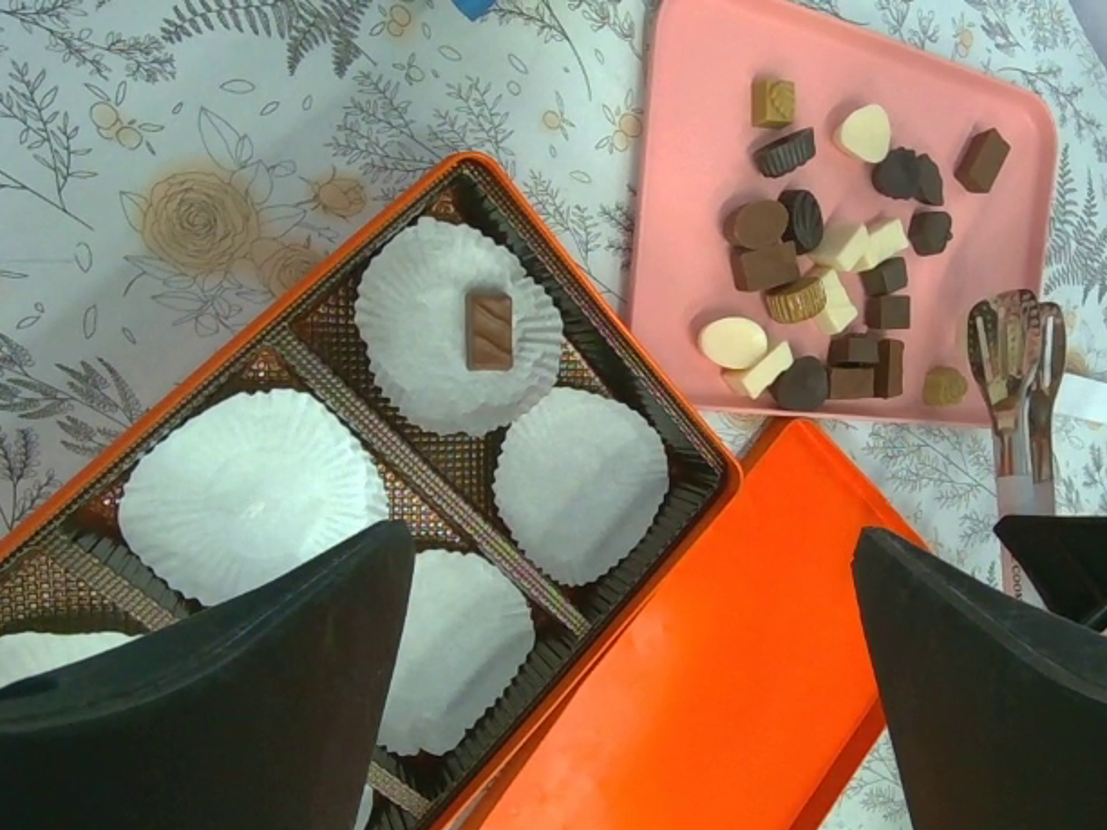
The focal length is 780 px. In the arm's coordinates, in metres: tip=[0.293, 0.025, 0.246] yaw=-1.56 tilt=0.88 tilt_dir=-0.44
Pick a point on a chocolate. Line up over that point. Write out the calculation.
Chocolate: at (785, 152)
Going straight down, the gripper lands at: (413, 440)
Gap right in the picture ≈ 0.199 m
Gap up in the picture ≈ 0.146 m
Picture right, in the arm's axes = (cos(yaw), sin(yaw)) = (cos(-1.56), sin(-1.56)) = (0.011, -1.000)
Picture up, in the arm's axes = (-sin(yaw), cos(yaw)) = (1.000, 0.011)
Move = gap right × picture right + gap up × picture up = 0.199 × (0.011, -1.000) + 0.146 × (1.000, 0.011) = (0.148, -0.197) m
New position = tip + move = (0.293, 0.025) + (0.148, -0.197) = (0.441, -0.172) m
Length of the move = √(0.148² + (-0.197)²) = 0.246 m
Lined up to begin with (within 0.02 m)? 0.246 ≥ 0.02, so no
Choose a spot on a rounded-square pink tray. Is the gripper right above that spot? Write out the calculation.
Rounded-square pink tray: at (726, 40)
Going straight down, the gripper lands at: (413, 440)
Gap right in the picture ≈ 0.170 m
Gap up in the picture ≈ 0.205 m
Picture right, in the arm's axes = (cos(yaw), sin(yaw)) = (cos(-1.56), sin(-1.56)) = (0.011, -1.000)
Picture up, in the arm's axes = (-sin(yaw), cos(yaw)) = (1.000, 0.011)
Move = gap right × picture right + gap up × picture up = 0.170 × (0.011, -1.000) + 0.205 × (1.000, 0.011) = (0.207, -0.168) m
New position = tip + move = (0.293, 0.025) + (0.207, -0.168) = (0.500, -0.143) m
Length of the move = √(0.207² + (-0.168)²) = 0.267 m
Lined up (within 0.02 m)? 0.267 ≥ 0.02, so no
